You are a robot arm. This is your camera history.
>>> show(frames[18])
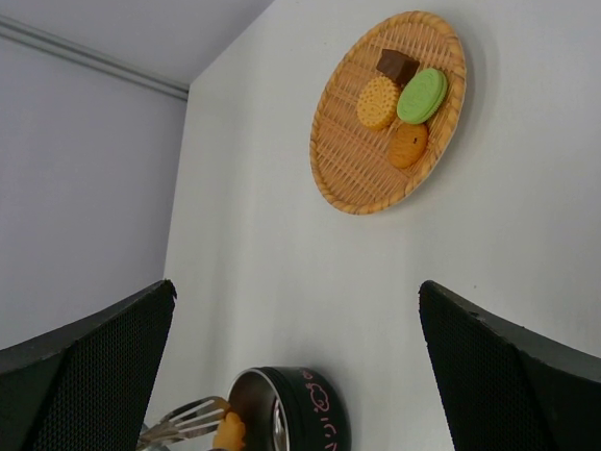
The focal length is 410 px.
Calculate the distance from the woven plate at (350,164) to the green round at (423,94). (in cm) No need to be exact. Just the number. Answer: 10
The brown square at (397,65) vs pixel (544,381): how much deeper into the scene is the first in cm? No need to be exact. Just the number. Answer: 27
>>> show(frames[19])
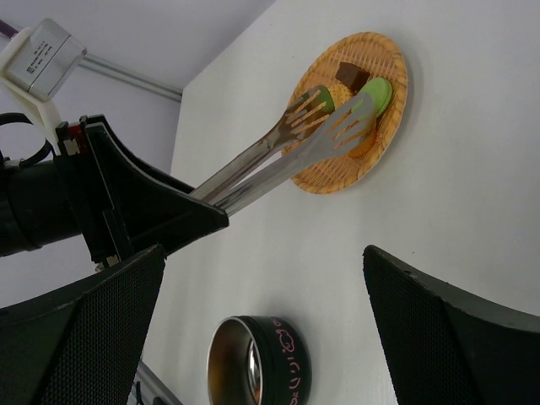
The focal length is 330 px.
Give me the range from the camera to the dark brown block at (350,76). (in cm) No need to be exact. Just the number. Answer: 35
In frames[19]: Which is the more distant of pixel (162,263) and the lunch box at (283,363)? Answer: lunch box at (283,363)
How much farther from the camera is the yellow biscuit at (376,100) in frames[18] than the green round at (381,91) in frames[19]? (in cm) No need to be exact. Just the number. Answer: 6
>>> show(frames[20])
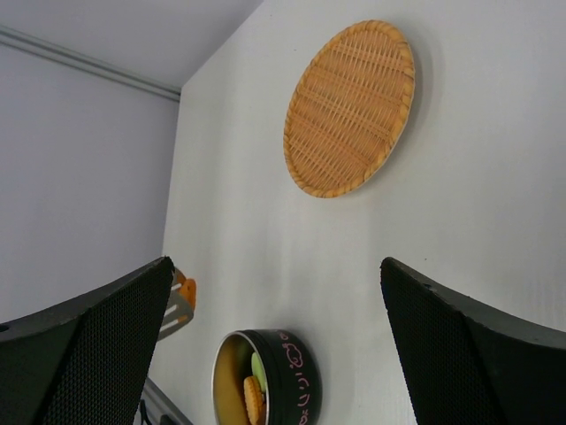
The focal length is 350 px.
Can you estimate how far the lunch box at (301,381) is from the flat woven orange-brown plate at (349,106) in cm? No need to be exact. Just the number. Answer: 28
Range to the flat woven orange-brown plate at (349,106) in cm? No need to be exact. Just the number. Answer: 36
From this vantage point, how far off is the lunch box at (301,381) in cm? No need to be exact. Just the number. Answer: 33
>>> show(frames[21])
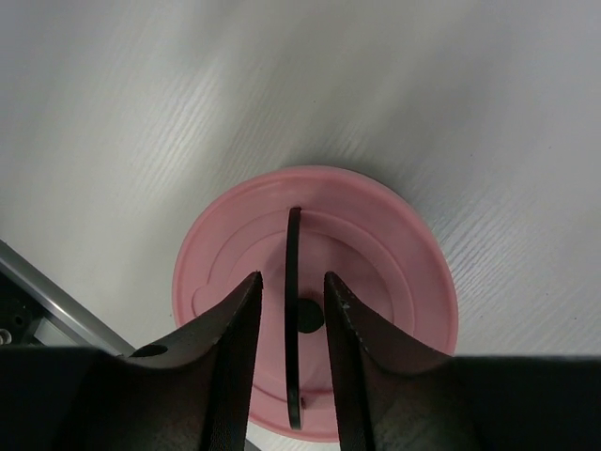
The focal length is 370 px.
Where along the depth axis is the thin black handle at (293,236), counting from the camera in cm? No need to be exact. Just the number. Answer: 14
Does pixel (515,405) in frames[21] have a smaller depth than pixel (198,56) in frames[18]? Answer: yes
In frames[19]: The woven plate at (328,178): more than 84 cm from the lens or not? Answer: no
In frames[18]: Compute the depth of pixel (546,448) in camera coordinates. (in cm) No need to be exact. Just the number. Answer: 7
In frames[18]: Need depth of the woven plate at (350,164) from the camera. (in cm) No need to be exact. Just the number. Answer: 39
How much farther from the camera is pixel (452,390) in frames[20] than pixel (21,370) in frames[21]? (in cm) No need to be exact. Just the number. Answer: 6
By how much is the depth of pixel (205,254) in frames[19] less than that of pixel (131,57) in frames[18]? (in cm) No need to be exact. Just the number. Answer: 24
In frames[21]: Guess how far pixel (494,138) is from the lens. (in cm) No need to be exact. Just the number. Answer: 19
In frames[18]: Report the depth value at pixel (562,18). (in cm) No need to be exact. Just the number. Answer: 26
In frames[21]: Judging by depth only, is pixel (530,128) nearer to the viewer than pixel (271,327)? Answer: no
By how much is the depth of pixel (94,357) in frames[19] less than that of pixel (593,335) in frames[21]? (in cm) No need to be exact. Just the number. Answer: 11
